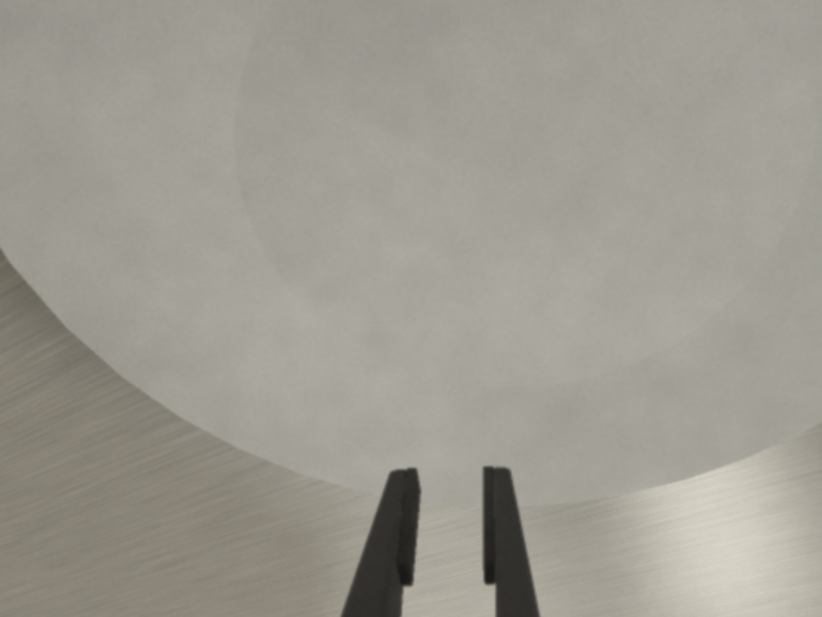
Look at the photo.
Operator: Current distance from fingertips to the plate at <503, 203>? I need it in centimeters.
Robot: It's 7.6 cm.
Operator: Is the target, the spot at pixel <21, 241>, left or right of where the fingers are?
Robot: For the spot at pixel <21, 241>, it's left.
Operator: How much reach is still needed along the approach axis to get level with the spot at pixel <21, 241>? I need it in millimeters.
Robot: 54 mm forward.
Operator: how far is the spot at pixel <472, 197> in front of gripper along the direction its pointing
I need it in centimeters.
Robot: Still 7.2 cm.
